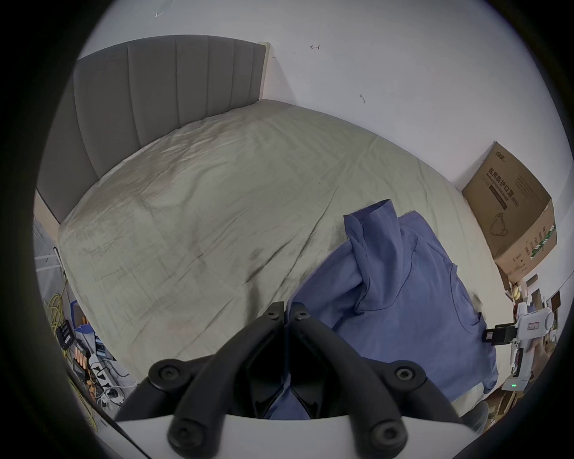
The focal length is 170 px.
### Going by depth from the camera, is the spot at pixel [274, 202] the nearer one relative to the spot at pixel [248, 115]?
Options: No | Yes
Yes

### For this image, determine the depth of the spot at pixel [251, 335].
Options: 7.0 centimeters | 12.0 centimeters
7.0 centimeters

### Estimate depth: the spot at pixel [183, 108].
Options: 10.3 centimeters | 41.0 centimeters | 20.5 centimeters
41.0 centimeters

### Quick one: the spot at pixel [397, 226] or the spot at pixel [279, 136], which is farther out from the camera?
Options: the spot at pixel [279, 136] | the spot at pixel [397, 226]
the spot at pixel [279, 136]

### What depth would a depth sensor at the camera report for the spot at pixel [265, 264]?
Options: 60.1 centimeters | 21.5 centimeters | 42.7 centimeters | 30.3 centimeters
21.5 centimeters

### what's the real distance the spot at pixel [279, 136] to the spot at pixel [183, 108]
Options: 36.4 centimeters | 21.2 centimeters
36.4 centimeters

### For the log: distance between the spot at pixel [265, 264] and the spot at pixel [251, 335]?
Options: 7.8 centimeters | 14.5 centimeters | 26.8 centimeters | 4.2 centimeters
14.5 centimeters

